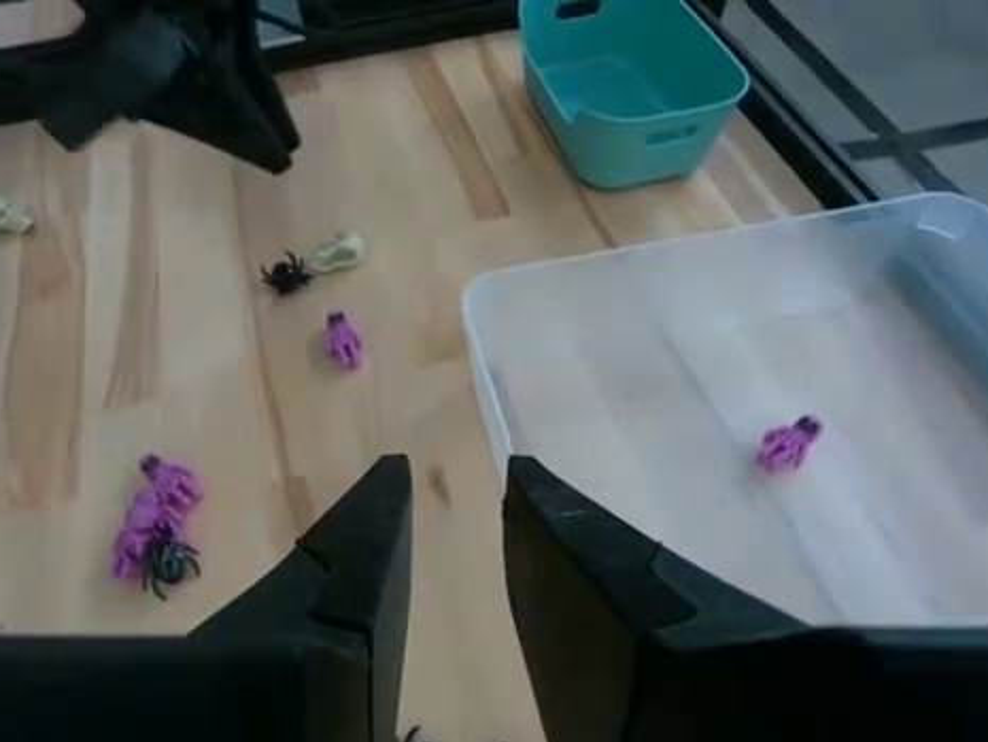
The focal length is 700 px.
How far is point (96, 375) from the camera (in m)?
0.377
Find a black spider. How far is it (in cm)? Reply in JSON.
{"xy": [287, 277], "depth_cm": 40.3}
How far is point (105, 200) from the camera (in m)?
0.459
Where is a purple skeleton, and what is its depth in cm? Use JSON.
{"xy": [787, 443], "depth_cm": 31.5}
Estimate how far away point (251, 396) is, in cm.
36.3
